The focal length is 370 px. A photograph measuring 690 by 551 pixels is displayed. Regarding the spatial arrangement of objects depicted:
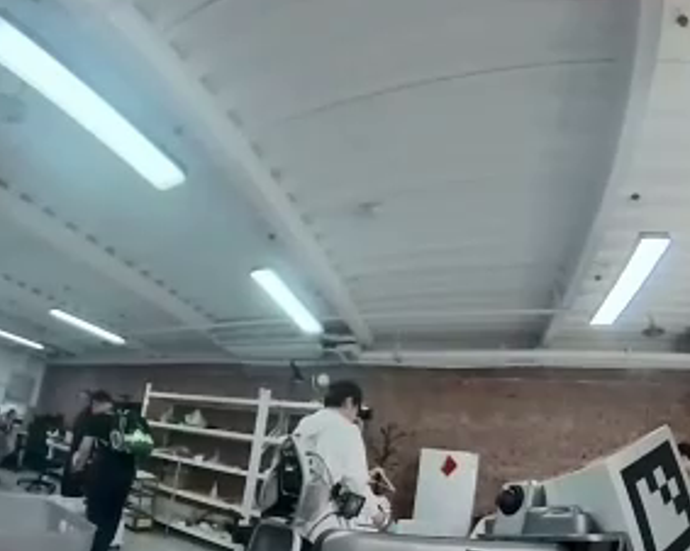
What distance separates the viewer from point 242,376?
15.769ft

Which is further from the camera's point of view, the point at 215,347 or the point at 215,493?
the point at 215,347

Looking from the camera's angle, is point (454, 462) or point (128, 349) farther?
point (128, 349)

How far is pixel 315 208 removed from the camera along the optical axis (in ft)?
9.125

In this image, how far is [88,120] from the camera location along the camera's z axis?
4.820ft

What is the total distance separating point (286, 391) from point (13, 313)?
4.244 meters

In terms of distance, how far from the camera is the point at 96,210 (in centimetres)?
266.1

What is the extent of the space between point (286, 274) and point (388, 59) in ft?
7.400

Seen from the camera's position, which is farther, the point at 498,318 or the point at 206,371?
the point at 206,371

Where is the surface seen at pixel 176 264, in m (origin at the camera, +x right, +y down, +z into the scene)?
(-1.651, -0.166, 3.487)

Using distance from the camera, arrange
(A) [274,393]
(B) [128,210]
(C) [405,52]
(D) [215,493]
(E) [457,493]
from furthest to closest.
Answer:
(A) [274,393], (D) [215,493], (E) [457,493], (B) [128,210], (C) [405,52]

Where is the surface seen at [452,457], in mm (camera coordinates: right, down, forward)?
(1119, 1662, 3401)

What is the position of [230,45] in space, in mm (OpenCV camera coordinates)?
(-462, -1132, 1672)

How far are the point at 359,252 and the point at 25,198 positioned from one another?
9.515 feet

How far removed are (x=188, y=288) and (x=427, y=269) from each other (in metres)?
2.539

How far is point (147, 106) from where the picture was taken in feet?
6.218

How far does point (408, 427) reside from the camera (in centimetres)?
416.1

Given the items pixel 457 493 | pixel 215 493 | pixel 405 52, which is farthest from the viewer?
pixel 215 493

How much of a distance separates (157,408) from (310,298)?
2.979m

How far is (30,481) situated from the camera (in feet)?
11.174

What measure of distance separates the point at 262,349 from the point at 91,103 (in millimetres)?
3716

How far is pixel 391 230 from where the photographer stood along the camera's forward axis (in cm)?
301.3

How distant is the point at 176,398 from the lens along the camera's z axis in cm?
462.2
